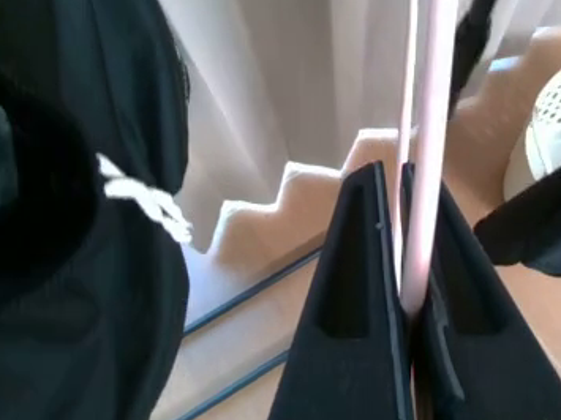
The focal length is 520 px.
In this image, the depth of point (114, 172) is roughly 30.0 cm.
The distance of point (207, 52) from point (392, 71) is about 50.2 cm.
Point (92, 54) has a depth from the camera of 41.1 cm.
